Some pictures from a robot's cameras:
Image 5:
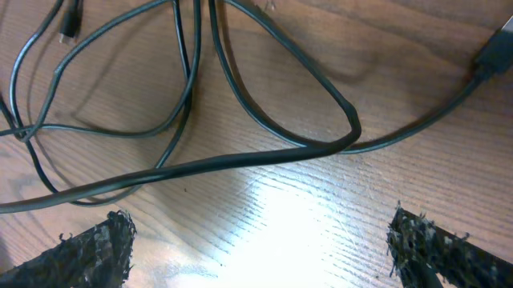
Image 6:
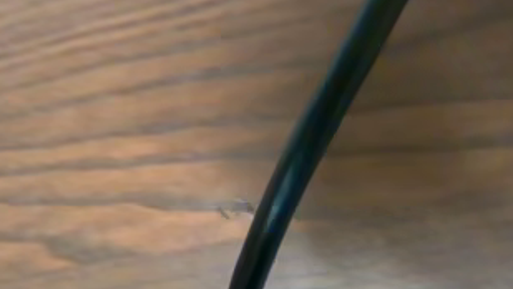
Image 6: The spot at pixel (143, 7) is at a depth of 8.2 inches.
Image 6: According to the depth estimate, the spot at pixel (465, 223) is 6.6 inches from the camera.
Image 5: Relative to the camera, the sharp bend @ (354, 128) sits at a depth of 6.2 inches.
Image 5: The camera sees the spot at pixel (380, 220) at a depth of 6.3 inches.
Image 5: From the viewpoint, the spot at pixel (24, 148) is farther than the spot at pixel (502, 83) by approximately 5.8 inches.
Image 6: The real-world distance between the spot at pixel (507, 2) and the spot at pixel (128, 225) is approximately 5.7 inches.
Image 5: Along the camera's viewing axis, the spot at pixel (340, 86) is 6.3 inches out.
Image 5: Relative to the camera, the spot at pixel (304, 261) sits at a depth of 7.1 inches.
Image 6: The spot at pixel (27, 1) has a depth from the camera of 8.8 inches.
